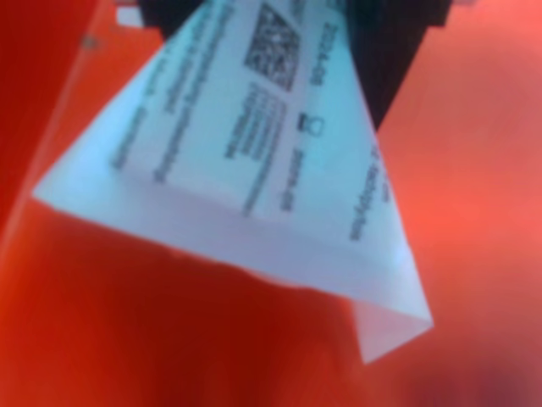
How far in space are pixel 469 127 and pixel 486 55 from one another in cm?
3.0

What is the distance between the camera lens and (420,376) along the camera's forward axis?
0.351 feet

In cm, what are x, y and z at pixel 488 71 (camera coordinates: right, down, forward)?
(6.4, -3.7, 15.4)

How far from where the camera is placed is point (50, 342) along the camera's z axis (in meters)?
0.11

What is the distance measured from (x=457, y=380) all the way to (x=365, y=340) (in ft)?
0.07

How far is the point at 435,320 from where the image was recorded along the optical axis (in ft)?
0.37

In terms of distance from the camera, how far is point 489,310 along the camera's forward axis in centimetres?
11.5

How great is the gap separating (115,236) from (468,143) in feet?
0.31

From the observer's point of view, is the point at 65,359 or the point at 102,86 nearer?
the point at 65,359

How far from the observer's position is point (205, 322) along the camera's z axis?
0.373 feet

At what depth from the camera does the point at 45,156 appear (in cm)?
13.8

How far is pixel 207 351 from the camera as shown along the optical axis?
11.0 centimetres

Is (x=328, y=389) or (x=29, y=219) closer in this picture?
(x=328, y=389)

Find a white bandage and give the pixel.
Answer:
[254, 161]

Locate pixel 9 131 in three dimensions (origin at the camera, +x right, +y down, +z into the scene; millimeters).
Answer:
(-64, -16, 128)

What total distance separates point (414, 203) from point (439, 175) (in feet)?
0.04

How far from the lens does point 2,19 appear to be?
4.80 inches

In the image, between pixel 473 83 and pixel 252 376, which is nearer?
pixel 252 376
